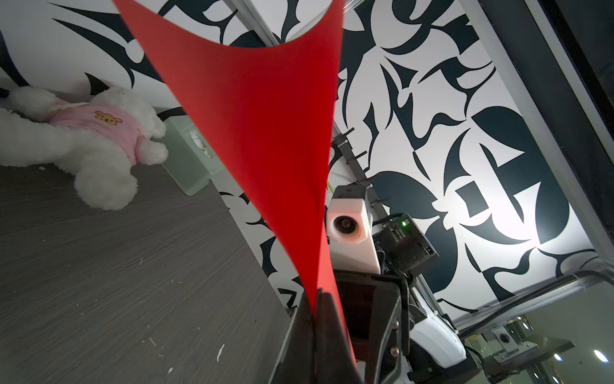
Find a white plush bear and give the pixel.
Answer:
(82, 140)

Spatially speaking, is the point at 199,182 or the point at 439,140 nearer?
the point at 199,182

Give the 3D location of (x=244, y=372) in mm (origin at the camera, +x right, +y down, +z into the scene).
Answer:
(-161, 410, 501)

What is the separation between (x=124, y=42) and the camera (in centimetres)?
42.9

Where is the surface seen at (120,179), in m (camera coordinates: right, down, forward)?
(-0.311, -0.009, 0.344)

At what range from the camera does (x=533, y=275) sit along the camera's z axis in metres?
0.666

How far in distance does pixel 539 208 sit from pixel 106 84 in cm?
119.6

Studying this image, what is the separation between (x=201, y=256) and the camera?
1.830 ft

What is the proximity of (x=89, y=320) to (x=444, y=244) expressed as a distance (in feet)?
2.819

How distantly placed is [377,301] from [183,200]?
600mm

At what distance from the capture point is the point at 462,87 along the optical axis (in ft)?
2.169

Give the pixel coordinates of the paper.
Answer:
(265, 132)

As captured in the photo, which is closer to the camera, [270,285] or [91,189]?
[91,189]

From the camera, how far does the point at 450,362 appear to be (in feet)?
1.247

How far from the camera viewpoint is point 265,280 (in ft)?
2.457

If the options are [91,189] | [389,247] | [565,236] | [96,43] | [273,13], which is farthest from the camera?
[565,236]

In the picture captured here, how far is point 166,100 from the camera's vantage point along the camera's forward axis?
62.9 centimetres

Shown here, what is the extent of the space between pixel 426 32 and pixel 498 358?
941mm

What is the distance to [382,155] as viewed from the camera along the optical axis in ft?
2.352
